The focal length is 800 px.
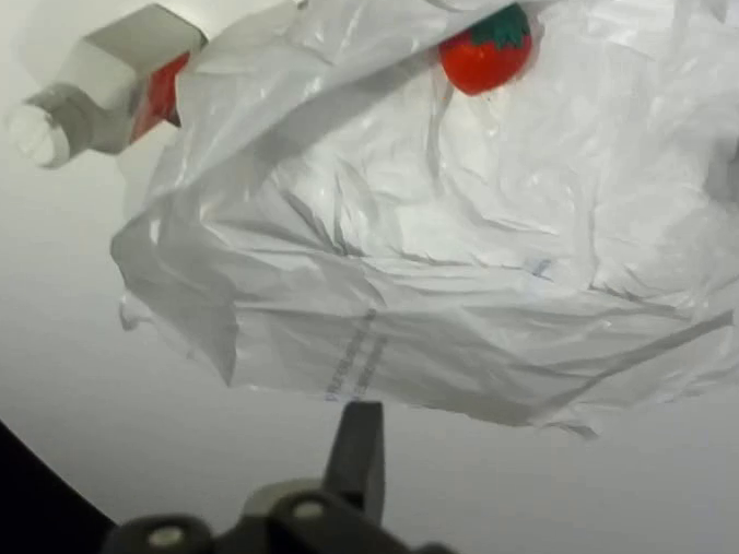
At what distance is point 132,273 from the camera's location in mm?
408

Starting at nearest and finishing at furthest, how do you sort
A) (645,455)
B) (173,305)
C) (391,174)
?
1. (173,305)
2. (391,174)
3. (645,455)

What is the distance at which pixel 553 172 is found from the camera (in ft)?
1.400

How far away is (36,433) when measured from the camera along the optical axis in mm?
739

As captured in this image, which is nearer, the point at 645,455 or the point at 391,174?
the point at 391,174

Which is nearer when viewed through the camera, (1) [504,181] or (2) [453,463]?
(1) [504,181]

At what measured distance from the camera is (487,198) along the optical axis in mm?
447

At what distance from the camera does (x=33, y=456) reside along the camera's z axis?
0.772m

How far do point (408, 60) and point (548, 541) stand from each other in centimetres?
39.4

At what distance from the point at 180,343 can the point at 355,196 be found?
13.1 centimetres

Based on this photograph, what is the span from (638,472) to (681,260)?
183 mm

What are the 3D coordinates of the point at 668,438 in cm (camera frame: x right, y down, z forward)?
(19.9, 10.8, 51.4)

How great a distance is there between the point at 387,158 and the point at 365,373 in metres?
0.119

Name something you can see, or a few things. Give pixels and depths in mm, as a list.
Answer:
- crinkled plastic bag (446, 350): 457 mm

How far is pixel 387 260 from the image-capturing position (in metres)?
0.485

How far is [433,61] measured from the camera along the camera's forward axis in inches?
16.24

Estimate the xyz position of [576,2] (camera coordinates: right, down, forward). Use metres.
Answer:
(0.097, -0.128, 0.375)

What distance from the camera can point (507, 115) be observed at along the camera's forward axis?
16.52 inches
